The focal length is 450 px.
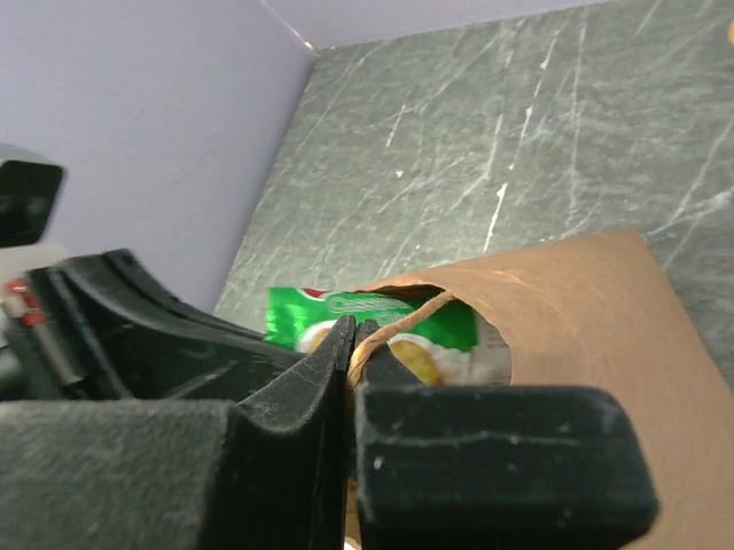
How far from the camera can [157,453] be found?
0.121 feet

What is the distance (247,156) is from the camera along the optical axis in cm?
90.0

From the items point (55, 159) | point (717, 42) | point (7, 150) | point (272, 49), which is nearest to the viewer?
point (7, 150)

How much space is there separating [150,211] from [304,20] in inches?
18.66

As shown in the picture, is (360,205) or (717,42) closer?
(717,42)

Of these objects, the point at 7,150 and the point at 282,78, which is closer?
the point at 7,150

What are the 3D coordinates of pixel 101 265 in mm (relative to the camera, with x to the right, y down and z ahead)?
(-130, -3, 212)

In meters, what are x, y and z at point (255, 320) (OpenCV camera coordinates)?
(-0.211, 0.085, 0.790)

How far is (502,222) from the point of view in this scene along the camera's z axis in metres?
0.58

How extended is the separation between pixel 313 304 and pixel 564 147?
0.46 metres

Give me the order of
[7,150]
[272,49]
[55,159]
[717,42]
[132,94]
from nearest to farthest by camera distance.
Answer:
1. [7,150]
2. [717,42]
3. [55,159]
4. [132,94]
5. [272,49]

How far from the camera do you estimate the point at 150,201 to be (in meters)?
0.77

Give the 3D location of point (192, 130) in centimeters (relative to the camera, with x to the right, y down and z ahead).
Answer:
(-32.9, -25.5, 80.5)

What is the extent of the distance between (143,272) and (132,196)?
0.60 meters

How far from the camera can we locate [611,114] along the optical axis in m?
0.54

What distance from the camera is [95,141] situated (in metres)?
0.69

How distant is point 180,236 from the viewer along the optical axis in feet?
2.71

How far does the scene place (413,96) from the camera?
2.429ft

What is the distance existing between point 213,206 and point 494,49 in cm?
56.6

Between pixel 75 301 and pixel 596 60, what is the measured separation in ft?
2.06

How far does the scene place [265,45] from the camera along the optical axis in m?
0.89

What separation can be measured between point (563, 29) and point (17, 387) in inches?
27.80
